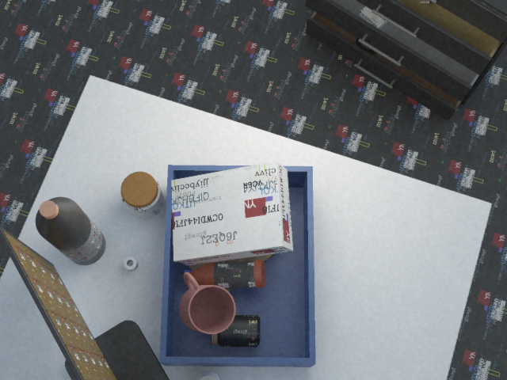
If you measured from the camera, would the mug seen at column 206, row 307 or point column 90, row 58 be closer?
The mug seen at column 206, row 307 sits closer.
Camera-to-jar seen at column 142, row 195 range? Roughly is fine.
It's roughly 5 feet from the lens.
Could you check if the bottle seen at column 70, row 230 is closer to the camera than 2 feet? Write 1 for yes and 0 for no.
0
